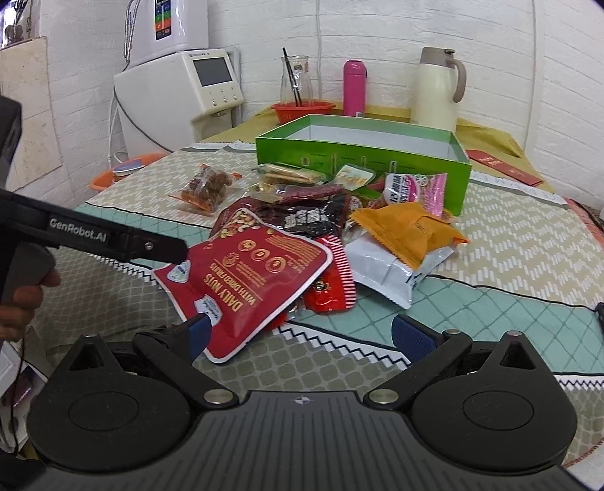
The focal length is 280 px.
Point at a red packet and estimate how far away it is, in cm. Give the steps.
Location: (242, 277)
Edges: (187, 318), (299, 236)
Apparent size = √((299 − 187)² + (318 − 236)²) = 139 px
Physical size ≈ 11.1 cm
Distance = focal length × physical size ÷ apparent size = 280 × 11.1 ÷ 139 = 22.4 cm
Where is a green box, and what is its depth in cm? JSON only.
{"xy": [317, 142], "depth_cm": 33.2}
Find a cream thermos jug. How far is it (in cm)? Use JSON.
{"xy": [439, 89], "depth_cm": 57.0}
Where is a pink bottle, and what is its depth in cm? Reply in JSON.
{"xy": [355, 72], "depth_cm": 65.6}
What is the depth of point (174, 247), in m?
0.173
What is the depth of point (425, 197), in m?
0.275
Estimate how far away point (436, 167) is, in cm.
28.7
